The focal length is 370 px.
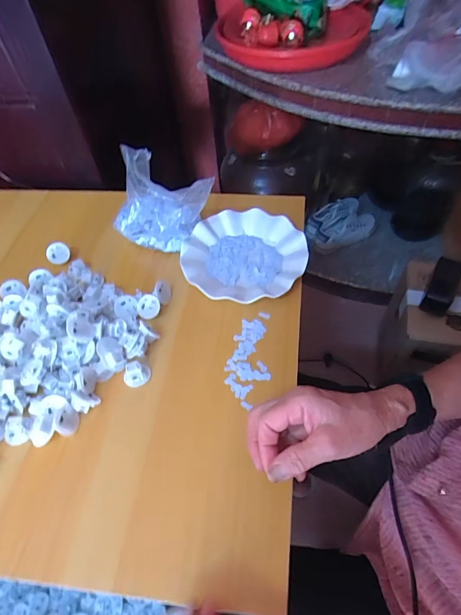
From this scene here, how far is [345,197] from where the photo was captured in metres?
1.342

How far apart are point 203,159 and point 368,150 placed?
0.524 m

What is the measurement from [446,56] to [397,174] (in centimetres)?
47.6

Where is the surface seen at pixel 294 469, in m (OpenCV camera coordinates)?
(0.055, 0.141, 0.301)

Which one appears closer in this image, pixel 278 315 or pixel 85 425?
pixel 85 425

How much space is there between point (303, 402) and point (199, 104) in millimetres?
1083

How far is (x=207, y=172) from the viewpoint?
1.314 meters

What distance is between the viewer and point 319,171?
1.286 m

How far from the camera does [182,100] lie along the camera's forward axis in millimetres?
1110

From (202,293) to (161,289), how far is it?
60 mm

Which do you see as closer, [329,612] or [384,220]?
[329,612]

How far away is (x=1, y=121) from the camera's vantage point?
68.9 centimetres

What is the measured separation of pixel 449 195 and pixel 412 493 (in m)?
0.991

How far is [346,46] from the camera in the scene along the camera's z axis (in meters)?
0.823

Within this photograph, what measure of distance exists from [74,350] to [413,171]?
3.478ft

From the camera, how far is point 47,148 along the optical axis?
2.384ft

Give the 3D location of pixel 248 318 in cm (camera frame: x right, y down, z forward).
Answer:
(2.5, 1.8, 50.2)

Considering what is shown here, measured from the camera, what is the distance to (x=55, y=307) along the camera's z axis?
482 millimetres

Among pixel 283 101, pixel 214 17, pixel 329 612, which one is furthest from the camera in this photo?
pixel 214 17

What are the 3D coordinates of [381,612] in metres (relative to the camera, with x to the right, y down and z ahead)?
(0.167, 0.339, 0.370)

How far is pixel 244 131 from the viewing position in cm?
108.9

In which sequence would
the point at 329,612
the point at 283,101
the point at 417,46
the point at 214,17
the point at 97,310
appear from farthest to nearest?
1. the point at 214,17
2. the point at 283,101
3. the point at 417,46
4. the point at 97,310
5. the point at 329,612

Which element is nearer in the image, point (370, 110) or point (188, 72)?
point (370, 110)
